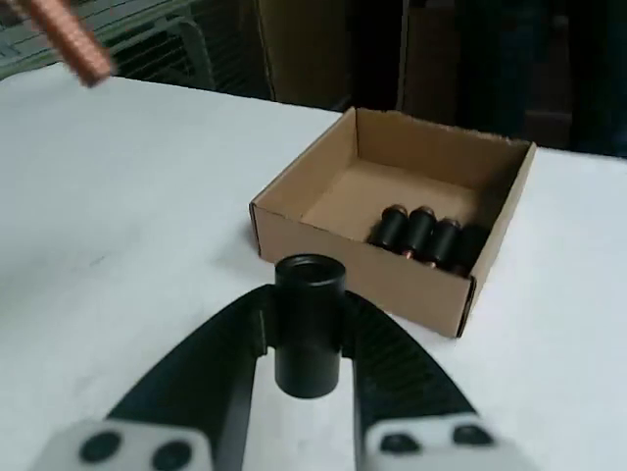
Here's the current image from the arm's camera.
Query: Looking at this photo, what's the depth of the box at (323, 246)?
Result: 282 mm
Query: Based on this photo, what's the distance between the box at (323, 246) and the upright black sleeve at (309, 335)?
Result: 153 mm
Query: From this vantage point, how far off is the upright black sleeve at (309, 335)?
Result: 131 mm
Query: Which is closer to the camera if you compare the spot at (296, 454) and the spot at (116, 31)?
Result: the spot at (296, 454)
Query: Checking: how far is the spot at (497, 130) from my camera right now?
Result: 887 mm
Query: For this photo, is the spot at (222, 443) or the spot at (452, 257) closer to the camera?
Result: the spot at (222, 443)
